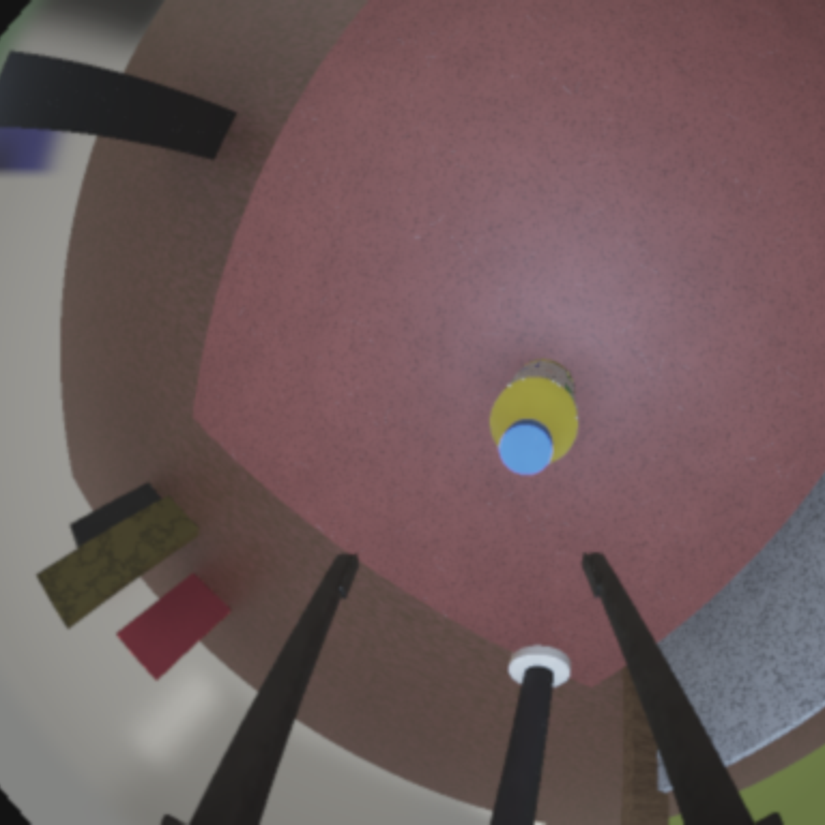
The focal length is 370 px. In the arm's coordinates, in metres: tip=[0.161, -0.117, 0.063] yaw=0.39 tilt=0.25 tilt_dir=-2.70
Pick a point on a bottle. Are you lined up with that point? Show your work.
Bottle: at (540, 407)
Spot straight below the gripper: (517, 445)
Error right in the image ≈ 0.011 m
Error up in the image ≈ 0.015 m
Image right, in the arm's axes = (cos(yaw), sin(yaw)) = (cos(0.39), sin(0.39)) = (0.925, 0.380)
Image up, in the arm's axes = (-sin(yaw), cos(yaw)) = (-0.380, 0.925)
Move = error right × image right + error up × image up = 0.011 × (0.925, 0.380) + 0.015 × (-0.380, 0.925) = (0.004, 0.018) m
Target = tip + move = (0.161, -0.117) + (0.004, 0.018) = (0.165, -0.099) m
Length of the move = √(0.004² + 0.018²) = 0.018 m
Lined up (within 0.02 m)? 0.018 < 0.02, so yes
